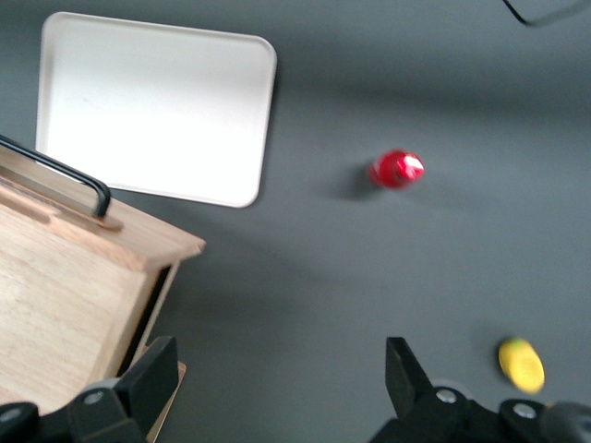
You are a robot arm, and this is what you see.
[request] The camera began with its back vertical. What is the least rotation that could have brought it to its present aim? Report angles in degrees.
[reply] 84
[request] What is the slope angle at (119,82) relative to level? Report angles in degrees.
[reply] 0
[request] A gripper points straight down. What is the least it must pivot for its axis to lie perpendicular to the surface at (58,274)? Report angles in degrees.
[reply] 2
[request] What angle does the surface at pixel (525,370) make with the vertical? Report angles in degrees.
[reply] 85
